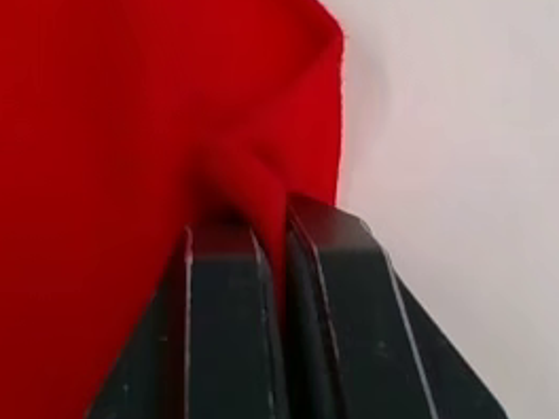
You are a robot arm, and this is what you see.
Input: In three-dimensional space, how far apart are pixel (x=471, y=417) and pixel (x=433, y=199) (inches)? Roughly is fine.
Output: 2 in
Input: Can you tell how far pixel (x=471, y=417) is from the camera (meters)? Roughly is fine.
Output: 0.06 m
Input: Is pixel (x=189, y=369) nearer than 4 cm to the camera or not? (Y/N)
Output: N
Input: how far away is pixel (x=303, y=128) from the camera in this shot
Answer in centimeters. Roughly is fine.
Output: 11 cm
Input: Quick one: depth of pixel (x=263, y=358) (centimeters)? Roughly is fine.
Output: 6 cm
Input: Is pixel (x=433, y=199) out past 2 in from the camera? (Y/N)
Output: Y
